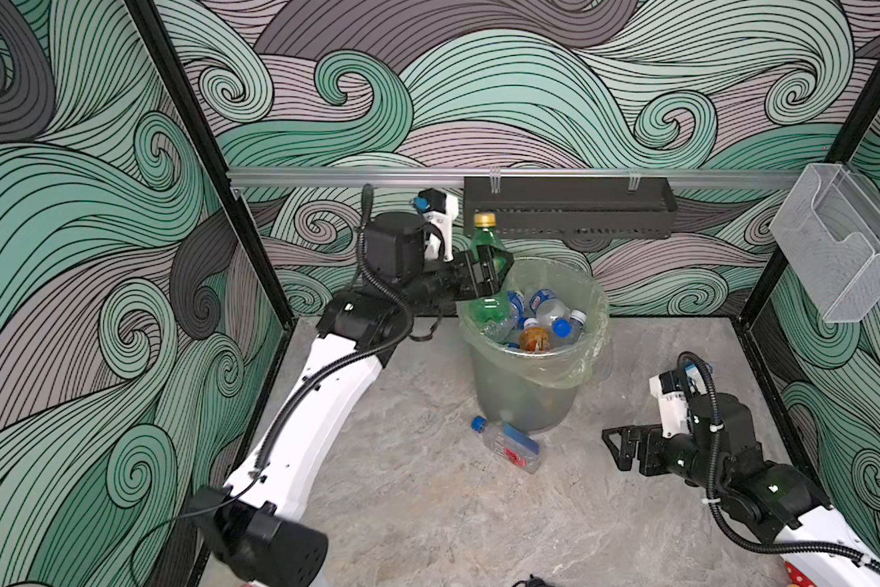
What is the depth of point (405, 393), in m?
1.090
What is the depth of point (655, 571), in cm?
84.3
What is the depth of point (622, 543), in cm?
87.0
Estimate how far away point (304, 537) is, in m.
0.507
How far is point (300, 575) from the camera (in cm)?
47.4
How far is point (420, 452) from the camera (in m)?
0.993
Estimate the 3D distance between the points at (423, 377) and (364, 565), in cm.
42.6
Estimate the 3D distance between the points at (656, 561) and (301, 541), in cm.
61.8
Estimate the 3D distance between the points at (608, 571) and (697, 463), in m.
0.335
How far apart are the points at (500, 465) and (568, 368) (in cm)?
27.7
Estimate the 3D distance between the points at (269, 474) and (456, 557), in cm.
50.2
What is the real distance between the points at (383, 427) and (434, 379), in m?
0.159
